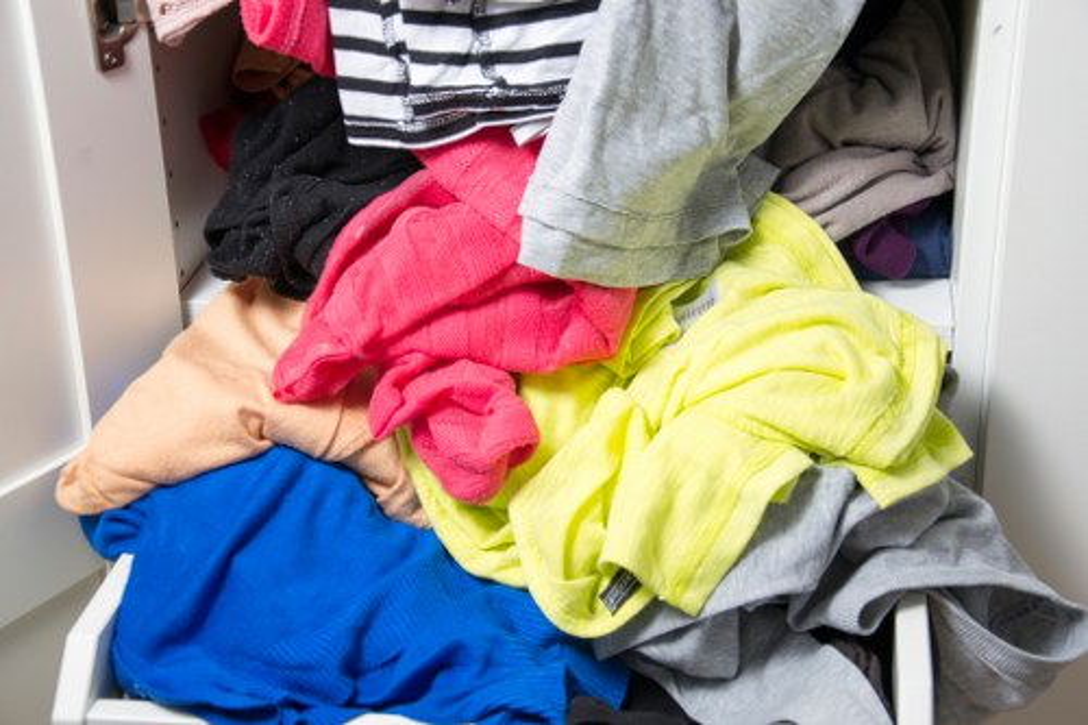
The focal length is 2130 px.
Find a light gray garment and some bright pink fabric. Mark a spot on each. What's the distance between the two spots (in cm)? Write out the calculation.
Light gray garment: pixel (775, 680), depth ≈ 117.4 cm
Bright pink fabric: pixel (447, 312), depth ≈ 122.0 cm
Gap across the image ≈ 27.4 cm
Depth gap = 122.0 − 117.4 = 4.6 cm
Total distance = √(gap across the image² + depth gap²) = √(27.4² + 4.6²) = 27.8 cm
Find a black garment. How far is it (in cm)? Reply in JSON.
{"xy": [294, 190], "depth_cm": 128.7}
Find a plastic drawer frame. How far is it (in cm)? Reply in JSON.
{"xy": [105, 706], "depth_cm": 118.7}
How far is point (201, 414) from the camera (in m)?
1.253
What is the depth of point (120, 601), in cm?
122.1
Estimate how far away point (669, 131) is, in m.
1.149
